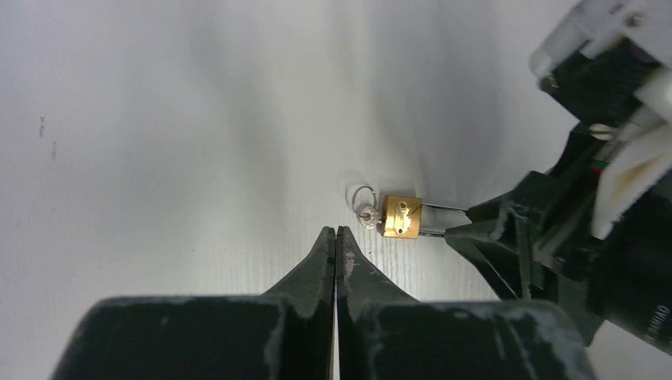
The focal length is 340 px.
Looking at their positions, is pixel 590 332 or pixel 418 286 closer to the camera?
pixel 590 332

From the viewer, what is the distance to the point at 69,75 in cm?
21.7

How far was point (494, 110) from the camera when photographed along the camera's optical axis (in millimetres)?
257

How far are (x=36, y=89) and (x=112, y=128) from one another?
1.94 inches

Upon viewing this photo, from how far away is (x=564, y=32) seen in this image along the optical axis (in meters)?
0.094

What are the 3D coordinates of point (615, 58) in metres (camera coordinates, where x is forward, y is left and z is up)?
(0.087, -0.070, 0.034)

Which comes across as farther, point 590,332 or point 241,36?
point 241,36

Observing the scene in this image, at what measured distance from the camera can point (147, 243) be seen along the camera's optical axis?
229mm

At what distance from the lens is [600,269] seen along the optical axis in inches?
4.74

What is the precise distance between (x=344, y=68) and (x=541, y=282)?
17.8 cm

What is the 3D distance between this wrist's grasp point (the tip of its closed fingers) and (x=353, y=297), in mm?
72

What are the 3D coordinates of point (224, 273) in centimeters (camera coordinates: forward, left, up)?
(23.7, 8.1, -5.7)

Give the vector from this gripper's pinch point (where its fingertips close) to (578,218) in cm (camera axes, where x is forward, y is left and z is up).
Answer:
(-2.9, -8.6, 0.9)

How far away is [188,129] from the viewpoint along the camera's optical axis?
0.750 ft

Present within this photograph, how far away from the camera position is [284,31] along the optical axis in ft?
0.766

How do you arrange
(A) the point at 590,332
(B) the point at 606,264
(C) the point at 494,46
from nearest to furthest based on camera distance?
(B) the point at 606,264 < (A) the point at 590,332 < (C) the point at 494,46

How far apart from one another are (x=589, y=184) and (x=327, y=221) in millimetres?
158

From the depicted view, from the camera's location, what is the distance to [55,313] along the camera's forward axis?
22.4cm

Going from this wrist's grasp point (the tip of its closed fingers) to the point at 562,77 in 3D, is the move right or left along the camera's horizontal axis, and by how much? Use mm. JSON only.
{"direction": "right", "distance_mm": 67}

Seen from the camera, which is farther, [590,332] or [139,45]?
[139,45]

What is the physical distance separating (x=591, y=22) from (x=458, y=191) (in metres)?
0.177

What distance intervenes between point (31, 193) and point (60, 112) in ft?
0.181

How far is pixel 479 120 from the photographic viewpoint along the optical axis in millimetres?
256

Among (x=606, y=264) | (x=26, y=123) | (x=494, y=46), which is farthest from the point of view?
(x=494, y=46)

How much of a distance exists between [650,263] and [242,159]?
0.708ft

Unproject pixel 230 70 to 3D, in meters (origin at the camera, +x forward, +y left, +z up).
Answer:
(0.230, 0.075, 0.082)

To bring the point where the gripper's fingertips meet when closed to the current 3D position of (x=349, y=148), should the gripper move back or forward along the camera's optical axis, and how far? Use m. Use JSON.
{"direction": "forward", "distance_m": 0.095}
